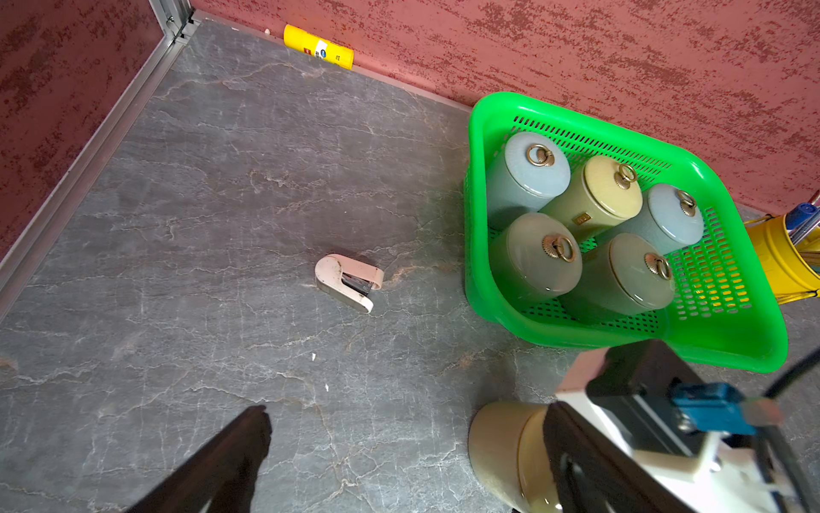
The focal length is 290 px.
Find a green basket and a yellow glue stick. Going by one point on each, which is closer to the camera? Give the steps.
Green basket: at (721, 325), depth ~ 35.0 cm
Yellow glue stick: at (303, 41), depth ~ 41.0 cm
Depths: 35.0 < 41.0
Closer to the camera: green basket
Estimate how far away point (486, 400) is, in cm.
30.1
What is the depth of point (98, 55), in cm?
32.6
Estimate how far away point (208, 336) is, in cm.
25.6
